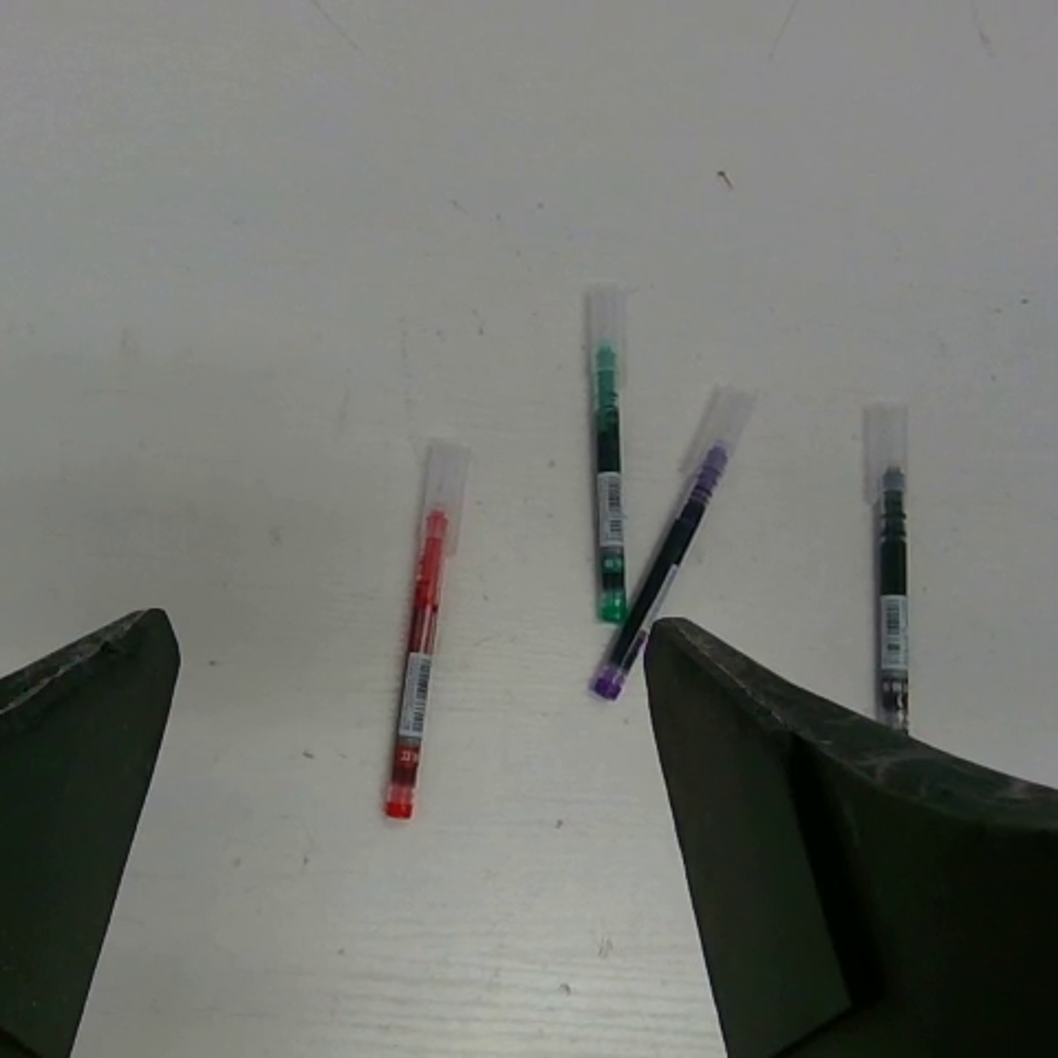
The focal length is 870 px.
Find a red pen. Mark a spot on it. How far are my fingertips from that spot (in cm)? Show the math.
Where the fingertips would meet: at (406, 634), depth ≈ 14.9 cm
Red pen: at (446, 468), depth ≈ 34.1 cm
Forward = object depth - fingertip depth = 34.1 - 14.9 = 19.2 cm
Right of the fingertips ≈ 0.9 cm
Down from the fingertips ≈ -4.4 cm
Distance = sqrt(forward^2 + right^2 + down^2) = sqrt(19.2^2 + 0.9^2 + (-4.4)^2) = 19.7 cm
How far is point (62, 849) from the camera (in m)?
0.109
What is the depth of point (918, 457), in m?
0.370
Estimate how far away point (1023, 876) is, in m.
0.053
